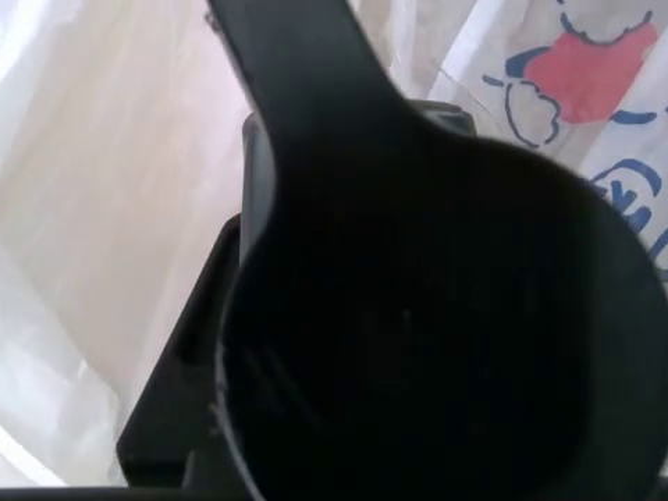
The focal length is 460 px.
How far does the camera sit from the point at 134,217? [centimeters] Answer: Its depth is about 13.0 cm.
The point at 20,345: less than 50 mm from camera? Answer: no
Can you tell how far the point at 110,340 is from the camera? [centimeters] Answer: 13.2 cm, roughly.
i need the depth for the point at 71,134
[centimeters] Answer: That's 11.0 cm.
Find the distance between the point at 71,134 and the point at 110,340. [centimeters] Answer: Estimated: 6.2 cm.
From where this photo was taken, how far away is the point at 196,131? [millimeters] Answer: Close to 136 mm.
